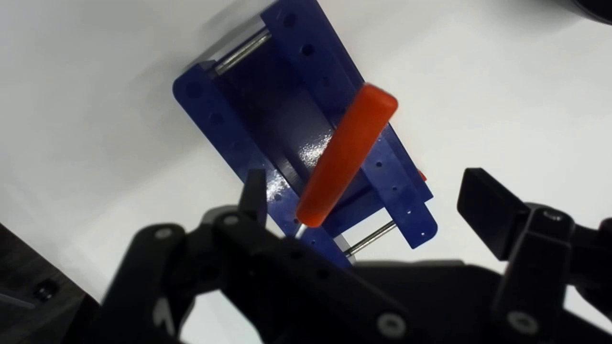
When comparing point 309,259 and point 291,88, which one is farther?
point 291,88

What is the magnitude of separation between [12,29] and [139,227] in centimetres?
17.9

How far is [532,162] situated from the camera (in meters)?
0.30

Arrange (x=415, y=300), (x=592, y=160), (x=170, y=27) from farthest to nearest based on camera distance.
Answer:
1. (x=592, y=160)
2. (x=170, y=27)
3. (x=415, y=300)

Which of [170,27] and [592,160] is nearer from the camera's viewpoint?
[170,27]

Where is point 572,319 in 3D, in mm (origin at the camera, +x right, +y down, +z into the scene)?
(57, 31, 76)

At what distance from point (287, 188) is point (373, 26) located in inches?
5.60

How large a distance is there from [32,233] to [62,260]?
0.111 ft

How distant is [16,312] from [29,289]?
12.9 cm

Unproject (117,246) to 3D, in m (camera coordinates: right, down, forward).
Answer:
(-0.170, 0.066, 0.314)

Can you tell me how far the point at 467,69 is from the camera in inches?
11.06

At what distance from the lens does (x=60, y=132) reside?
287 millimetres

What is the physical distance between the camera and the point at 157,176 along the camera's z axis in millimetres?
298

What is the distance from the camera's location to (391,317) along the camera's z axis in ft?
0.23

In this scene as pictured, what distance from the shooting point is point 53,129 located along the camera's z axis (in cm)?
28.6

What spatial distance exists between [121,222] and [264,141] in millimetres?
155

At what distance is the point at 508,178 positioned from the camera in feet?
1.00

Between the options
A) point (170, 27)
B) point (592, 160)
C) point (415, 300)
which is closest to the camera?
point (415, 300)

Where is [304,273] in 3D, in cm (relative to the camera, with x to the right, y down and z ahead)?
(-0.1, 2.3, 8.2)

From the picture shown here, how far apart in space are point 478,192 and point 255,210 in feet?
0.30

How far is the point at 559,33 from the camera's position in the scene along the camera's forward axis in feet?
0.90

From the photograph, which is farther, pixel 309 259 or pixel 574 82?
pixel 574 82

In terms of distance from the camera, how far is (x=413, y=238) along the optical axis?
25.3 centimetres
